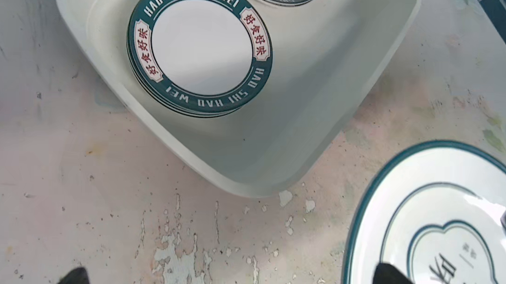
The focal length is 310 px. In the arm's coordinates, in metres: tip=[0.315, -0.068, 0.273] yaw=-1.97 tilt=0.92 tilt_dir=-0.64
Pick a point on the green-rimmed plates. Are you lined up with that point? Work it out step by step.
Green-rimmed plates: at (201, 46)
Going straight down, the gripper lands at: (150, 259)
Offset right in the image ≈ 0.041 m
Offset up in the image ≈ 0.230 m
Image right, in the arm's axes = (cos(yaw), sin(yaw)) = (cos(-1.97), sin(-1.97)) = (-0.389, -0.921)
Image up, in the arm's axes = (-sin(yaw), cos(yaw)) = (0.921, -0.389)
Move = offset right × image right + offset up × image up = 0.041 × (-0.389, -0.921) + 0.230 × (0.921, -0.389) = (0.196, -0.127) m
Target = tip + move = (0.315, -0.068) + (0.196, -0.127) = (0.511, -0.195) m
Distance to move = √(0.196² + (-0.127)²) = 0.234 m
Lined up (within 0.02 m)? 0.234 ≥ 0.02, so no
